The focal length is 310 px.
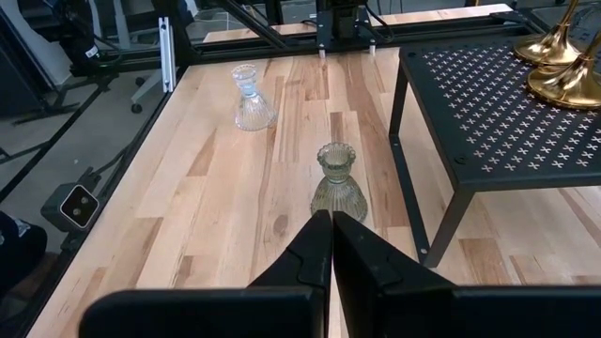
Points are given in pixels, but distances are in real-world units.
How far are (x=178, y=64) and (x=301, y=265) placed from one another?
0.746 meters

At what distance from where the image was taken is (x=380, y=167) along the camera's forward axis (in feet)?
1.364

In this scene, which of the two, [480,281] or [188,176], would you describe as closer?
[480,281]

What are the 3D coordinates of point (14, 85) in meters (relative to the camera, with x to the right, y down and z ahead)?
(-2.115, -0.620, 2.196)

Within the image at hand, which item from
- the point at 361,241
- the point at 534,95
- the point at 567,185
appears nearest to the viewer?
the point at 361,241

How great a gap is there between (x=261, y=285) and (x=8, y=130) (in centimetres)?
298.5

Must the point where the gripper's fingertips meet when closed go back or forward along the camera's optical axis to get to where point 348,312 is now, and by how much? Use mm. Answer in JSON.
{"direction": "back", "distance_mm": 28}

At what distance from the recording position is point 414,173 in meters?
0.401

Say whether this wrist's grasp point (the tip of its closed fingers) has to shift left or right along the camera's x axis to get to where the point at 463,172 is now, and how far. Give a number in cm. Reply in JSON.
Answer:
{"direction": "right", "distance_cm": 10.4}

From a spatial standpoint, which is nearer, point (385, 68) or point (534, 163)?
point (534, 163)

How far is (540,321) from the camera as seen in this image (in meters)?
0.036

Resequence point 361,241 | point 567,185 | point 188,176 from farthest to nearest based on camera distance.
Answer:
point 188,176
point 567,185
point 361,241

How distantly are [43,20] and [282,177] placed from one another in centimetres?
67.0

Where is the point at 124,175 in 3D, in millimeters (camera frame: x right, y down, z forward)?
(-276, 6, 462)

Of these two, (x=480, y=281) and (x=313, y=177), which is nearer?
(x=480, y=281)

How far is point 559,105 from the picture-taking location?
0.257 meters

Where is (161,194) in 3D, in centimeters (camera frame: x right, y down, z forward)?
(-20.2, 3.3, 42.4)

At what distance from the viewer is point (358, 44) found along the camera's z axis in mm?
639

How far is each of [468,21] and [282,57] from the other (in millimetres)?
419

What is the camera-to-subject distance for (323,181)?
344 mm

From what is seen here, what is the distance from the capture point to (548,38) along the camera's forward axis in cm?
30.4

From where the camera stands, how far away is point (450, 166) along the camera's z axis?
22.6 centimetres

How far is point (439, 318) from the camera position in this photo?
0.038 metres

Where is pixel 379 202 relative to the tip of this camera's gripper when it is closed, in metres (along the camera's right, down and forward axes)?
(0.082, 0.020, 0.267)

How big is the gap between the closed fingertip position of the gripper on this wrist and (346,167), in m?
0.203

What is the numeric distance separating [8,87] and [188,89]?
251.4 cm

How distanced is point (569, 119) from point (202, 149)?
44.7cm
